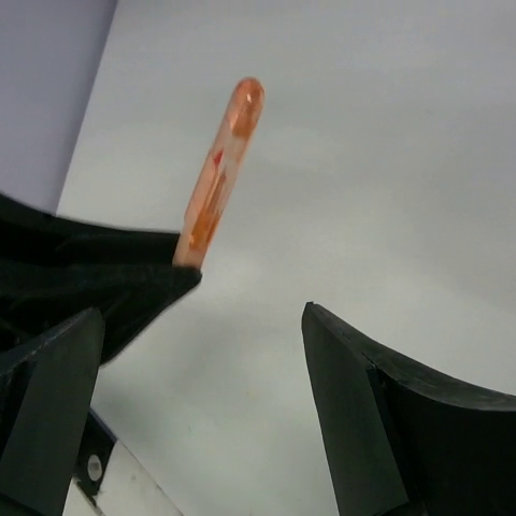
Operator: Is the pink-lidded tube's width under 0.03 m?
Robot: Yes
